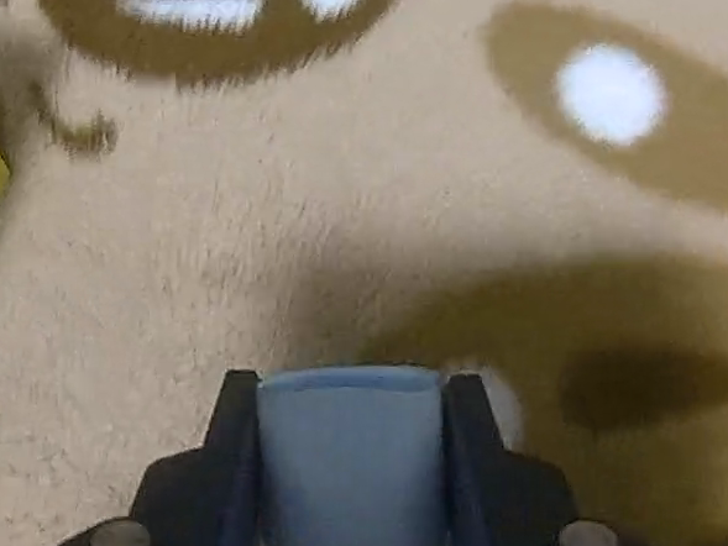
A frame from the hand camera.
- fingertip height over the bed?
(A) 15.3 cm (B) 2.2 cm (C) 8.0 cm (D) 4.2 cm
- B
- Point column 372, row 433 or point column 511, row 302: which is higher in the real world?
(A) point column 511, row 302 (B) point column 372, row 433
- B
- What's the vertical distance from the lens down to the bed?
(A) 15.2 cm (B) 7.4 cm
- A
